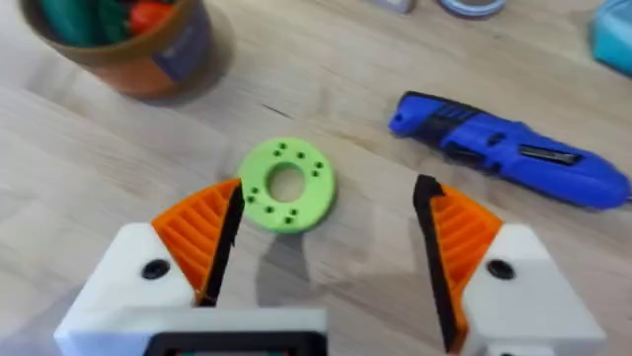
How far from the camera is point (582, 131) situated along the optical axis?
35.1 centimetres

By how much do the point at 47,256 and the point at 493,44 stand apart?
485 millimetres

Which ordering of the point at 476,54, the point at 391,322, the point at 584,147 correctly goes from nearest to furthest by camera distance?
the point at 391,322 < the point at 584,147 < the point at 476,54

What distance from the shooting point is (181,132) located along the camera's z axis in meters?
0.360

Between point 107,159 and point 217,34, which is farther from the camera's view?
point 217,34

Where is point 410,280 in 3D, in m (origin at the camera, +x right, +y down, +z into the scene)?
(0.078, 0.094, 0.315)

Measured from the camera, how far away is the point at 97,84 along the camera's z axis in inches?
14.83

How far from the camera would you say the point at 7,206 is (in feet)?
1.131

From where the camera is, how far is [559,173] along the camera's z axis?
0.301 metres

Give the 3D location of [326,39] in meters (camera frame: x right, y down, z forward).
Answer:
(0.006, -0.143, 0.386)

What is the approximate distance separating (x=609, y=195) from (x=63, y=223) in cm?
48.2

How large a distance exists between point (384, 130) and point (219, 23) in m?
0.215

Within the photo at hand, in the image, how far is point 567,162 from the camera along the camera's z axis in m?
0.301

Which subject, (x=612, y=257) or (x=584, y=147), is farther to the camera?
(x=584, y=147)

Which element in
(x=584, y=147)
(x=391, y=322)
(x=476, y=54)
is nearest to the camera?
(x=391, y=322)

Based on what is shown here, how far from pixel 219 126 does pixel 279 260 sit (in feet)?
0.478

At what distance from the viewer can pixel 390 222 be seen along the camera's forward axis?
0.330 meters

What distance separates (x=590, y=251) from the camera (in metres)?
0.317

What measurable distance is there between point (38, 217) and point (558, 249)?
0.479 meters

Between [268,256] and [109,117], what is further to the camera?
[109,117]

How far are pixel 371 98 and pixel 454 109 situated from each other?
0.274 feet

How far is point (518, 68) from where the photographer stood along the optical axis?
0.373 meters

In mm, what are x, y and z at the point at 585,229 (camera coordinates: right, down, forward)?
(237, 51, 323)
